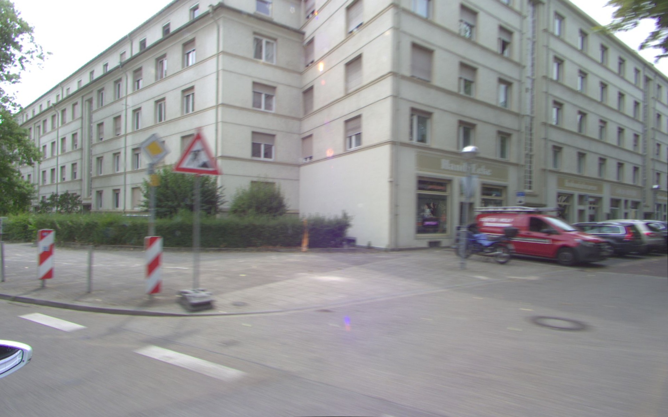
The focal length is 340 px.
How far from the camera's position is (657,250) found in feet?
53.4

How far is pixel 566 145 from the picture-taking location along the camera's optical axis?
80.7 feet

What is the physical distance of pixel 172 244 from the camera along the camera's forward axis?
1413cm

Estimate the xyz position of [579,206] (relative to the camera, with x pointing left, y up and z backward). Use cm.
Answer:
(-1846, 63, -2569)

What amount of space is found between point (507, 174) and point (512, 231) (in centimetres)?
1026

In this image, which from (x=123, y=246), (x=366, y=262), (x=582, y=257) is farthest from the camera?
(x=123, y=246)

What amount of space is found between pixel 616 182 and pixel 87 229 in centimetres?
3823

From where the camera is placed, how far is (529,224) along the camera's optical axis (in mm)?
13654

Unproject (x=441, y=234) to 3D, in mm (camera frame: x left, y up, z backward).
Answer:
(-5713, -976, -18240)

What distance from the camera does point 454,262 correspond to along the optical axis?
1238 centimetres

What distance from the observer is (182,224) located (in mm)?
13915

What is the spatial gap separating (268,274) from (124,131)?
2666cm

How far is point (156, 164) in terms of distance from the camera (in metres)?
6.28

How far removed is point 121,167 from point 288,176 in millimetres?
16759

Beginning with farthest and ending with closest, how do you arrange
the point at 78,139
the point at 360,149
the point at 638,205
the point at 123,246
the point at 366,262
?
the point at 78,139 → the point at 638,205 → the point at 360,149 → the point at 123,246 → the point at 366,262

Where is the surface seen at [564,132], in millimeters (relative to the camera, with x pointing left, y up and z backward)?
(-16370, 5643, -24322)

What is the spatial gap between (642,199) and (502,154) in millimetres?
22384

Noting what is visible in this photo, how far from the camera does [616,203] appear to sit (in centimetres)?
3012

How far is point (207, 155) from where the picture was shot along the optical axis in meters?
5.94

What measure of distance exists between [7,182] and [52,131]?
69.0 ft

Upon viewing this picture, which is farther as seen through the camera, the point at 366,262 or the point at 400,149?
the point at 400,149

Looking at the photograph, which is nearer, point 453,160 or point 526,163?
point 453,160

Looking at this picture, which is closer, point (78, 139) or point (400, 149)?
point (400, 149)
